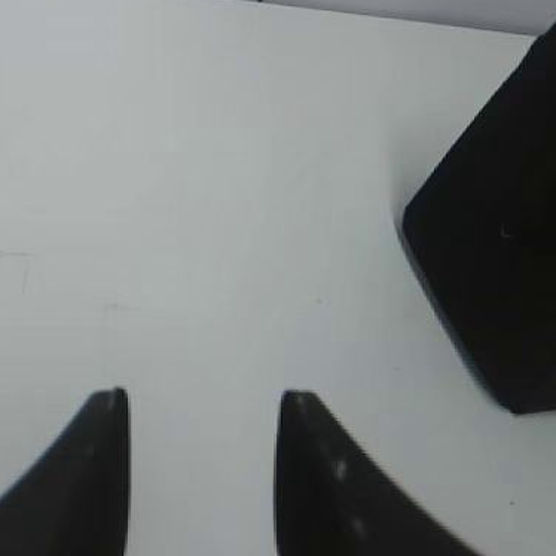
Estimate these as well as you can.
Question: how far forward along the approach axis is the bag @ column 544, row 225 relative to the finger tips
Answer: Roughly 25.9 centimetres ahead of the tips.

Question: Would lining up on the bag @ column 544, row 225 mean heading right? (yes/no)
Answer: Yes

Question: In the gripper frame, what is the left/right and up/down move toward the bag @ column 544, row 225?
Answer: It's 17.8 centimetres to the right and 4.8 centimetres down.

